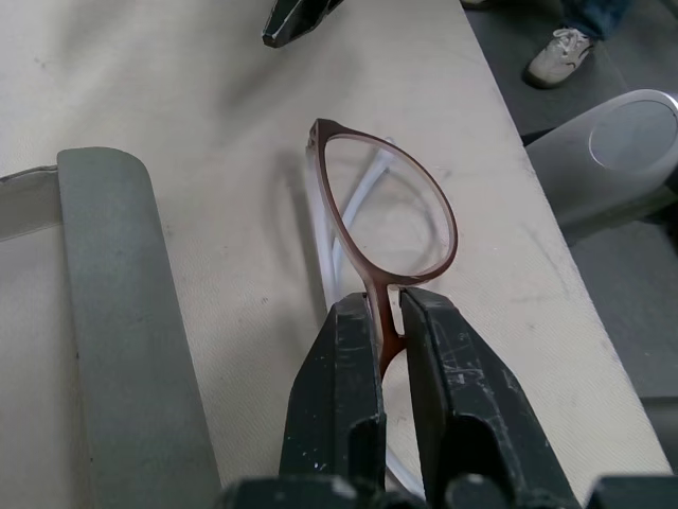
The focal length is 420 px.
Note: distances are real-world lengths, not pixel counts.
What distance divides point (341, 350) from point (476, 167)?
0.111 meters

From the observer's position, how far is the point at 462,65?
176 millimetres

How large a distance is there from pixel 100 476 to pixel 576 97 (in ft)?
3.946

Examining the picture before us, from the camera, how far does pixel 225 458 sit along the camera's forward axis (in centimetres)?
11.8

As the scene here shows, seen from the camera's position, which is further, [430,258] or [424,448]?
[430,258]

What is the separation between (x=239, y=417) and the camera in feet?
0.403

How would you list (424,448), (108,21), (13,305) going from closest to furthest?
(424,448), (13,305), (108,21)

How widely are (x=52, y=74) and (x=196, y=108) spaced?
0.202ft

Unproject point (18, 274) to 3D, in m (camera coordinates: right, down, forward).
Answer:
(-0.090, 0.005, 0.115)

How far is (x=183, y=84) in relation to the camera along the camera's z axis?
0.539 feet

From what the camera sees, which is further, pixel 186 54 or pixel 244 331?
pixel 186 54

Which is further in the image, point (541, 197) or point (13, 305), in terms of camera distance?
point (541, 197)

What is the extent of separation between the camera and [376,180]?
0.503ft

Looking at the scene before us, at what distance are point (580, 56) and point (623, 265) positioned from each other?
1.634 feet

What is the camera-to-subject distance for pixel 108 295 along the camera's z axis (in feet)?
0.343

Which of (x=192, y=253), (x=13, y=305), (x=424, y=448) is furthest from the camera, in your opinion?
(x=192, y=253)

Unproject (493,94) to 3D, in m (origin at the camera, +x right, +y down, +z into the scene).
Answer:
(0.062, -0.067, 0.170)

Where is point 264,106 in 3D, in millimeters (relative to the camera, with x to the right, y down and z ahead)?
(-30, -59, 162)

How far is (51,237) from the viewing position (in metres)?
0.121

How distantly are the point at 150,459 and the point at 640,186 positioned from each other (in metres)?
0.339

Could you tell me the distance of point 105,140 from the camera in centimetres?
15.4

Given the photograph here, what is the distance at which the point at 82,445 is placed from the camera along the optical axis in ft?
0.334
